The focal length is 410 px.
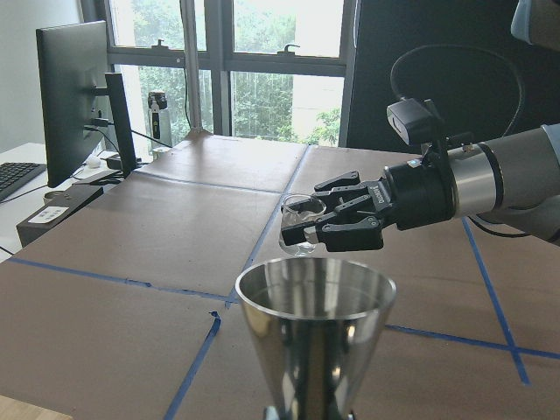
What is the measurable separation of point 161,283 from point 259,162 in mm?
583

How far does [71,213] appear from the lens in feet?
3.014

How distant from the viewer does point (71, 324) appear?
56.0 centimetres

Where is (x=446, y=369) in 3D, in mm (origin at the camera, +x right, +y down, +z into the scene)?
(208, 197, 508)

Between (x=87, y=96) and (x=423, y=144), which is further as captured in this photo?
(x=87, y=96)

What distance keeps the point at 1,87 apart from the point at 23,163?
3.420 feet

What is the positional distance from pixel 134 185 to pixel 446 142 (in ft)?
2.590

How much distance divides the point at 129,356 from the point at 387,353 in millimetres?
329

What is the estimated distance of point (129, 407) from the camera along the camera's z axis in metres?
0.448

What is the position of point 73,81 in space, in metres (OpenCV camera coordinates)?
(-0.458, -0.288, 0.896)

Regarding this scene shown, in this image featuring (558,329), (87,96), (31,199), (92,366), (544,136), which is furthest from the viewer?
(31,199)

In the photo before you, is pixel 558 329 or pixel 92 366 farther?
pixel 558 329

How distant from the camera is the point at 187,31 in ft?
4.018

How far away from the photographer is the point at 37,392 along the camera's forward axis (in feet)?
1.511

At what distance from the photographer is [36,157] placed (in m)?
1.406

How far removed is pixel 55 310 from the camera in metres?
0.584

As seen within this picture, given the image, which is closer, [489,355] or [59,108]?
[489,355]

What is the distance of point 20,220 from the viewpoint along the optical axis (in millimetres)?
1015

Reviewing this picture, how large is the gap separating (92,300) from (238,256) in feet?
0.795

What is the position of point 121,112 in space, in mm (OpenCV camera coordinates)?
(-418, -262, 1067)

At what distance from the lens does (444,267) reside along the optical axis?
0.712 metres

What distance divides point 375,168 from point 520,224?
71.9 centimetres

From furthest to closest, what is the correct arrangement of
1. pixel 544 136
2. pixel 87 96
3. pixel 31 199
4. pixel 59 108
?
pixel 31 199 → pixel 87 96 → pixel 59 108 → pixel 544 136
